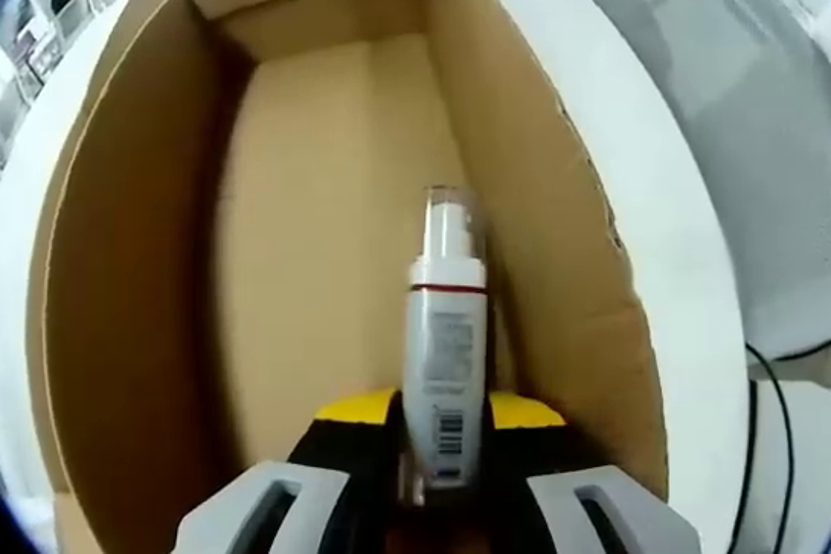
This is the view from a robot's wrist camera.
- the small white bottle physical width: 1.0 inches.
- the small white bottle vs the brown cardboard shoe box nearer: The small white bottle.
